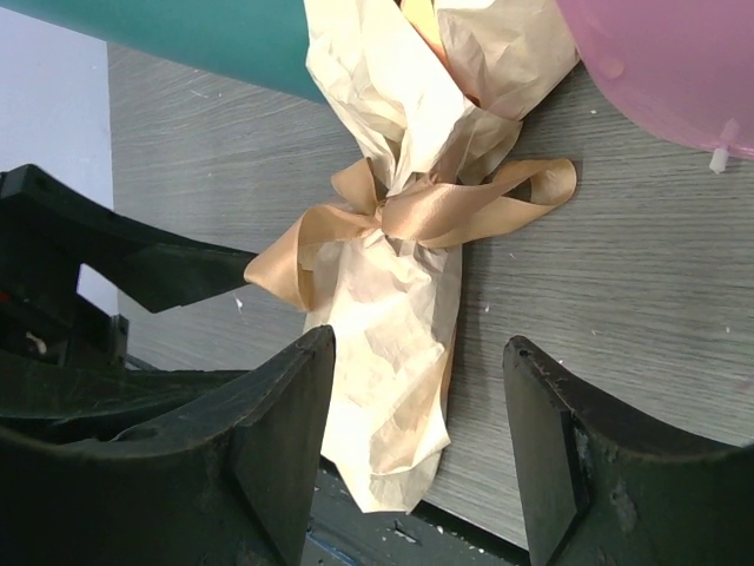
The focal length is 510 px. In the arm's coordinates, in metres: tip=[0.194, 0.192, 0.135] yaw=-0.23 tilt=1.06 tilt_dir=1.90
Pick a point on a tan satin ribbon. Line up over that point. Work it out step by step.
Tan satin ribbon: at (443, 215)
Where the gripper would land: (598, 312)
Offset right in the picture: about -0.031 m
Offset up in the picture: about 0.042 m
Picture right, in the arm's axes = (cos(yaw), sin(yaw)) = (cos(-0.23), sin(-0.23)) = (0.974, -0.228)
Picture up, in the arm's axes = (-sin(yaw), cos(yaw)) = (0.228, 0.974)
Move = offset right * picture right + offset up * picture up = -0.031 * (0.974, -0.228) + 0.042 * (0.228, 0.974) = (-0.021, 0.048) m
Target = tip + move = (0.194, 0.192) + (-0.021, 0.048) = (0.173, 0.240) m
Length of the move = sqrt((-0.021)^2 + 0.048^2) = 0.052 m
Lined up before moving (within 0.02 m)? 0.052 >= 0.02, so no
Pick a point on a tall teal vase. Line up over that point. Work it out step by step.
Tall teal vase: at (238, 38)
Where the gripper would land: (598, 312)
Offset right in the picture: about -0.140 m
Offset up in the picture: about 0.133 m
Picture right, in the arm's axes = (cos(yaw), sin(yaw)) = (cos(-0.23), sin(-0.23)) = (0.974, -0.228)
Picture up, in the arm's axes = (-sin(yaw), cos(yaw)) = (0.228, 0.974)
Move = offset right * picture right + offset up * picture up = -0.140 * (0.974, -0.228) + 0.133 * (0.228, 0.974) = (-0.106, 0.161) m
Target = tip + move = (0.194, 0.192) + (-0.106, 0.161) = (0.088, 0.353) m
Length of the move = sqrt((-0.106)^2 + 0.161^2) = 0.193 m
Lined up before moving (within 0.02 m)? 0.193 >= 0.02, so no
